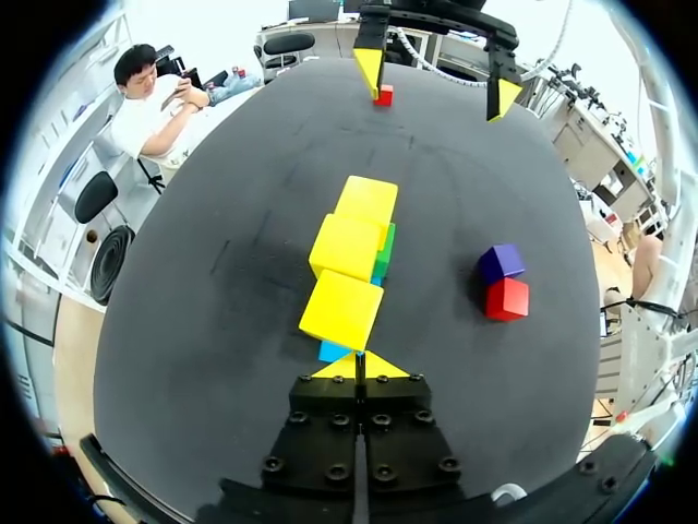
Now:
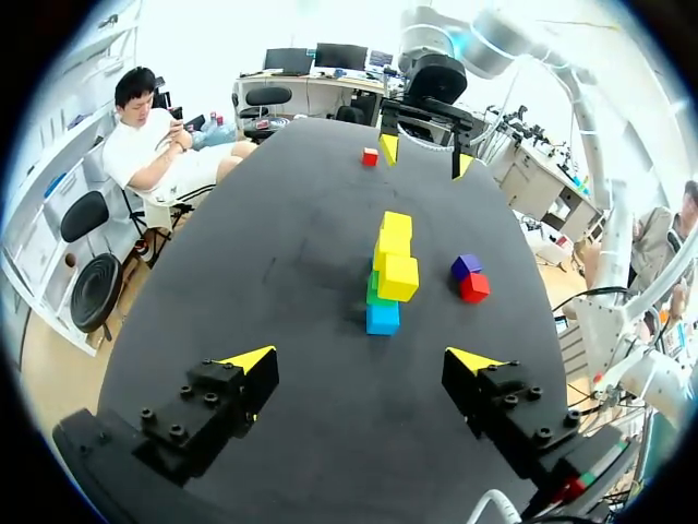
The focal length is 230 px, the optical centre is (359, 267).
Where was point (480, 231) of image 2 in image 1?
[529, 204]
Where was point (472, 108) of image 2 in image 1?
[523, 60]
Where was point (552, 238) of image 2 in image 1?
[602, 213]
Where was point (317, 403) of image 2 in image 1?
[255, 433]
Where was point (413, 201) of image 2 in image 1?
[434, 150]
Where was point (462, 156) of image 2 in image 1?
[503, 84]
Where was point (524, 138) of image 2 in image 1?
[578, 98]
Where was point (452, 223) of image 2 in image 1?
[490, 187]
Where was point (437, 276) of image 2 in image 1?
[456, 271]
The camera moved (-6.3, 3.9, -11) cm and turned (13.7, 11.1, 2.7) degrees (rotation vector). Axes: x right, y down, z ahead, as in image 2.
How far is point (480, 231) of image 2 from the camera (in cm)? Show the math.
Match in image 1: (529, 204)
Lens distortion: too large to triangulate
Depth by eye ~ 41.6 cm
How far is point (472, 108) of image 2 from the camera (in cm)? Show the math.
Match in image 1: (523, 60)
Lens distortion: too large to triangulate
Depth by eye ~ 208.7 cm
